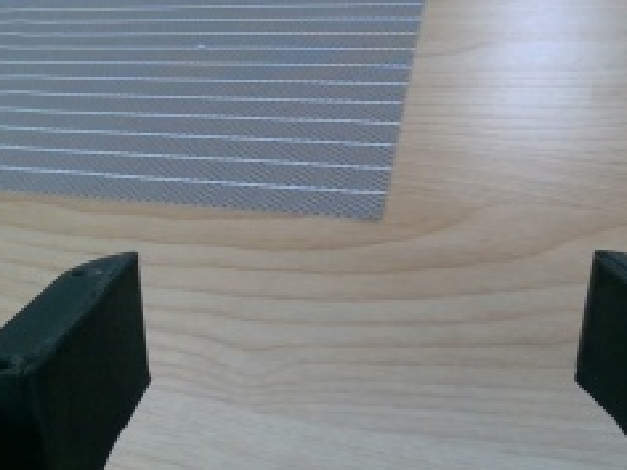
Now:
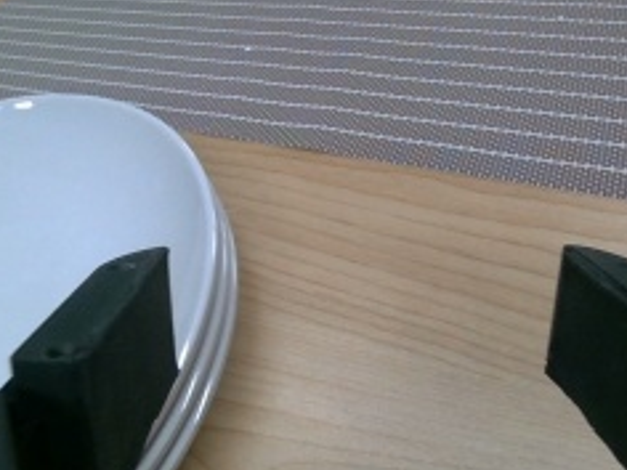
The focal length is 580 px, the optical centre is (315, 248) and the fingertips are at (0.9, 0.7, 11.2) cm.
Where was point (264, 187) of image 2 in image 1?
out of view
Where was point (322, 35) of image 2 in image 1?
[0, 74]
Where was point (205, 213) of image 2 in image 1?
out of view
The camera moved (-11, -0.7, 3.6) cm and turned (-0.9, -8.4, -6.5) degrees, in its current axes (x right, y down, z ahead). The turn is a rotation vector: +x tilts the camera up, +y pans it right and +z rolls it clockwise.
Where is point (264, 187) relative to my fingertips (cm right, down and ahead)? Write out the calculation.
In image 1: out of view, so can't triangulate
Depth ≈ 22.1 cm
Right of the camera = (x − centre x) × depth / focal length = (264 − 315) × 22.1 / 580 = -1.9 cm
Down from the camera = (y − centre y) × depth / focal length = (187 − 248) × 22.1 / 580 = -2.3 cm
Offset = (right, down, depth) − fingertips = (-1.9, -2.3, 22.1) − (0.9, 0.7, 11.2) = (-2.8, -3.0, 10.9) cm
Would the fingertips close on that exact spot? no
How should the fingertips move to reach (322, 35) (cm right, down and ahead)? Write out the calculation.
In image 1: (0, 74)
Lens distortion: small
Without the rotation = (0, 74) rotated by (0.9, 8.4, 6.5) degrees = (122, 47)
Shift in x = 122 − 322 = -200 px
Pixels from centre = 122 − 315 = -193 px
Depth = (focal length × move right − pixels from centre × move ahead) / shift = (580 × (-11) − (-193) × 3.6) / (-200) = (-6380 − (-694.8)) / (-200) = -5685.2 / (-200) = 28.4 cm
Right of the camera = (x − centre x) × depth / focal length = (322 − 315) × 28.4 / 580 = 0.3 cm
Down from the camera = (y − centre y) × depth / focal length = (35 − 248) × 28.4 / 580 = -10.4 cm
Offset = (right, down, depth) − fingertips = (0.3, -10.4, 28.4) − (0.9, 0.7, 11.2) = (-0.6, -11.1, 17.2) cm
Would the fingertips close on that exact spot? no
